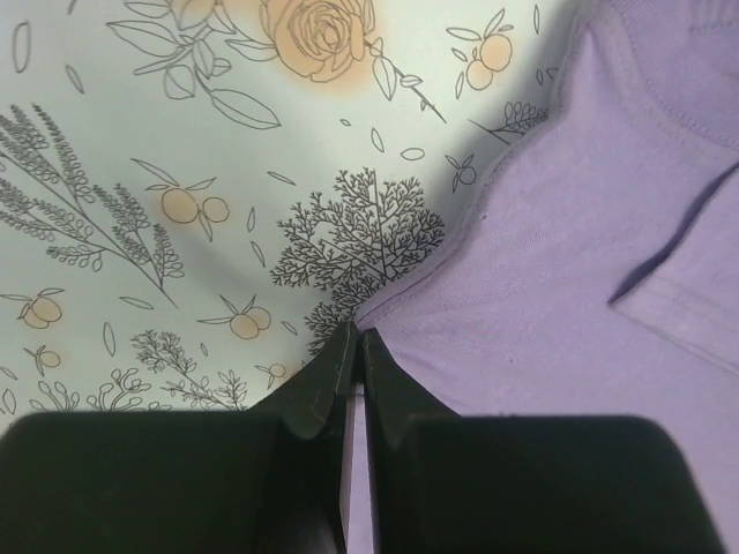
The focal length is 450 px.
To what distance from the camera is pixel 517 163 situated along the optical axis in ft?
0.461

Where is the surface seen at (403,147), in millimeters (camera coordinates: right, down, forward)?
(13, -42, 141)

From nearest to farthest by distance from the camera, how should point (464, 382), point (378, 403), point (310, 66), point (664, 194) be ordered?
point (378, 403) → point (310, 66) → point (664, 194) → point (464, 382)

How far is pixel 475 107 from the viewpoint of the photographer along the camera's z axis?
0.139 meters

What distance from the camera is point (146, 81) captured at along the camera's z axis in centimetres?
12.5

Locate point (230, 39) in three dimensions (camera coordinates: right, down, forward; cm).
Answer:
(-3.6, -6.6, 12.3)

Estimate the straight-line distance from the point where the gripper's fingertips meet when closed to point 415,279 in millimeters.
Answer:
28

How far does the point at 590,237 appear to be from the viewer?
0.157 m

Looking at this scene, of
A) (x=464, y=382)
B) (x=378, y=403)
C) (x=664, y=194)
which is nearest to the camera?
(x=378, y=403)

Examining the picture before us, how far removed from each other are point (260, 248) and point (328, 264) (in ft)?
0.077

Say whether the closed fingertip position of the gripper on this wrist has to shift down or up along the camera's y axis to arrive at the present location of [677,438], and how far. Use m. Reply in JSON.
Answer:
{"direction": "down", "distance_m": 0.057}

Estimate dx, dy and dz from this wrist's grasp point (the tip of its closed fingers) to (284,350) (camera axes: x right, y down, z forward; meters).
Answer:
(-0.027, 0.008, 0.020)

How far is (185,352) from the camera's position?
0.165m

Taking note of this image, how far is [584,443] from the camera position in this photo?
3.2 cm

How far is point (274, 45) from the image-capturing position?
12.5 cm

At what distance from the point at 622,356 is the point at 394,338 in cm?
9.9

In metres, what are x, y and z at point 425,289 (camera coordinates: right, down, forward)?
(0.023, 0.003, 0.158)

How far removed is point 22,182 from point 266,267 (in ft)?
0.248

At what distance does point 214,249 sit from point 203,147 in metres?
0.033

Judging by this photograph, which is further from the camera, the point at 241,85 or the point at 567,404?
the point at 567,404

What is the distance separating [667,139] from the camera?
14.6 centimetres

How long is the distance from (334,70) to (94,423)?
12.0 centimetres

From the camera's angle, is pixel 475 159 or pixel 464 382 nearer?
pixel 475 159

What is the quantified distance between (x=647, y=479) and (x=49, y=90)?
0.155 meters

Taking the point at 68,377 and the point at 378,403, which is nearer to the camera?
the point at 378,403

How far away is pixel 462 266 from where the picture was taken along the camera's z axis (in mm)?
155

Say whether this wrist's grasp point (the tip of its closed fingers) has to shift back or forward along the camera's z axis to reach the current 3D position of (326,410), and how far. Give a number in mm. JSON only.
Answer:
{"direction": "back", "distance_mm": 70}
